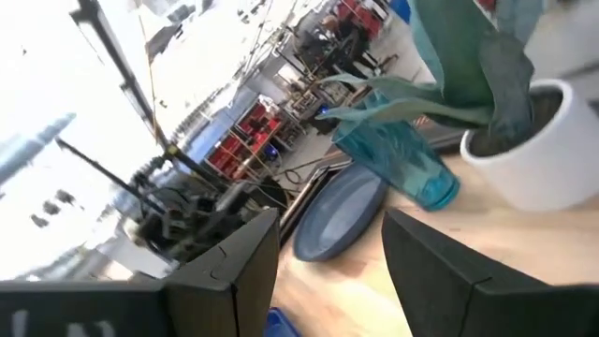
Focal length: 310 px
Suppose two copies of the potted plant at (x=531, y=139) slid sideways at the same speed in opposite directions. Which way, right or left, is the one that exits the photo first going?
Answer: right
Mirror this picture across its horizontal midline: is the potted plant at (x=531, y=139) now right or left of centre?
Answer: right
